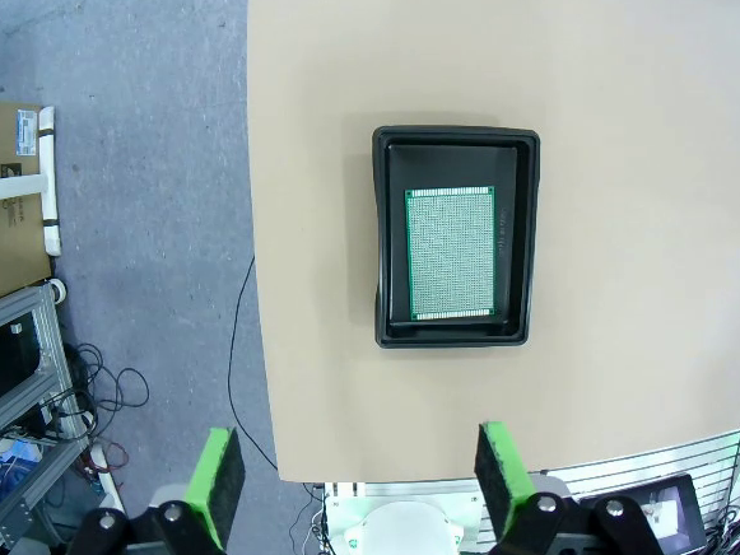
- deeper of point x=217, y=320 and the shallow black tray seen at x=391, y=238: point x=217, y=320
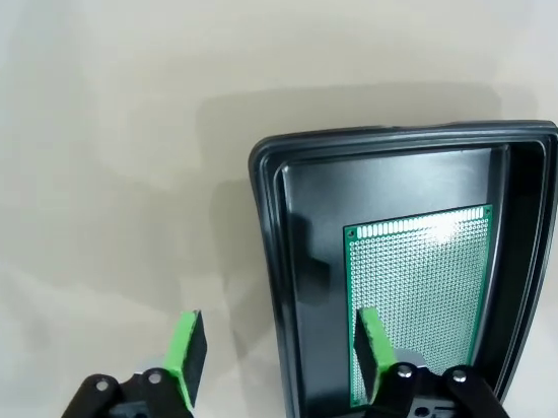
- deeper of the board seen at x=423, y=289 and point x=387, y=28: board seen at x=423, y=289
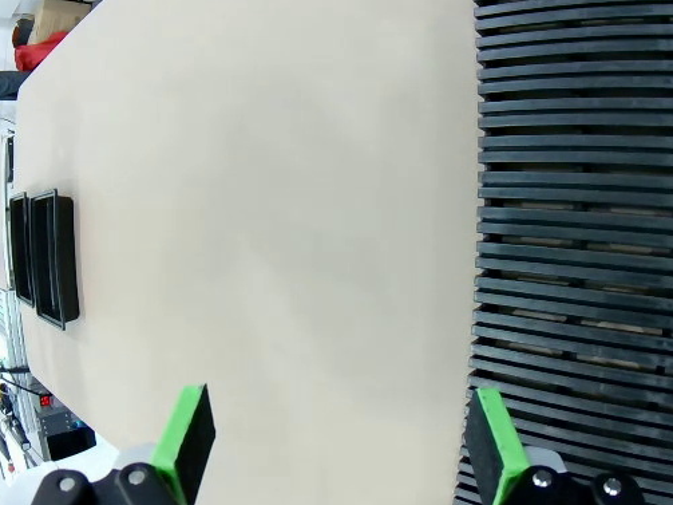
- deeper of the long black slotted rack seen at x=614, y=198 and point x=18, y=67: point x=18, y=67
